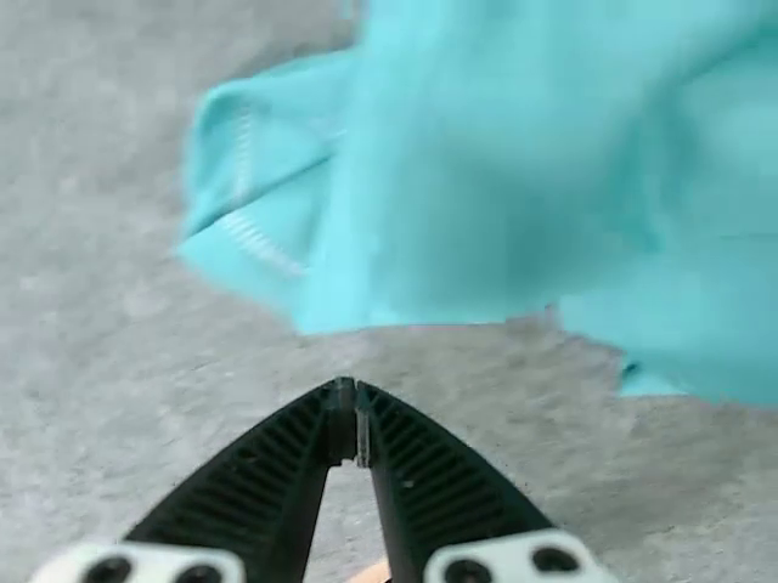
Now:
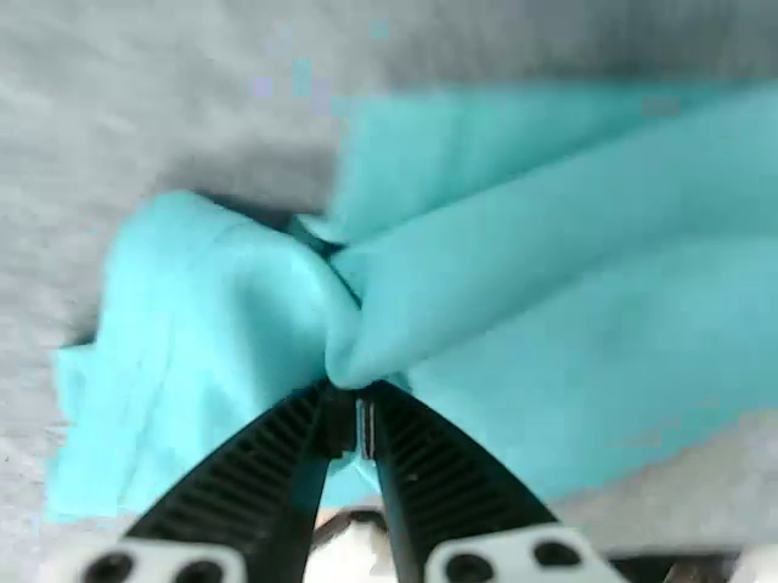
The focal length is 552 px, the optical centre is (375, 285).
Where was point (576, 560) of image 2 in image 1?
on the gripper
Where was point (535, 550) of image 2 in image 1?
on the gripper
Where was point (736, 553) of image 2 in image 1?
out of view
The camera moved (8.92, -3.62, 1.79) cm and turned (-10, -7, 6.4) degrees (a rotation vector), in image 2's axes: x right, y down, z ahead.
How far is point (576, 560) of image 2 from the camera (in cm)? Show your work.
Match in image 1: it moves with the camera, so can't triangulate
Depth ≈ 7.4 cm
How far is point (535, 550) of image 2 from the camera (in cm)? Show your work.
Match in image 1: it moves with the camera, so can't triangulate
Depth ≈ 7.5 cm
